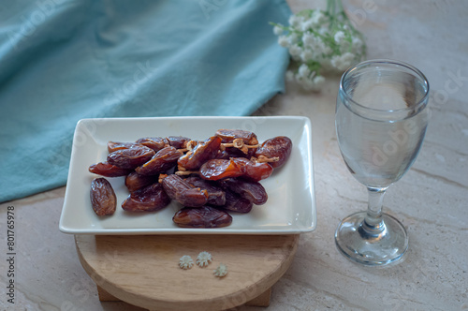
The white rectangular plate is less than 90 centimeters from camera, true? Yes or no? yes
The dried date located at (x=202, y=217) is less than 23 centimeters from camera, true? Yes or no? no
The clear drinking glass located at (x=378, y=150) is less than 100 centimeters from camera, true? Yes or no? yes
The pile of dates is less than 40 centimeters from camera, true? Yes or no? no
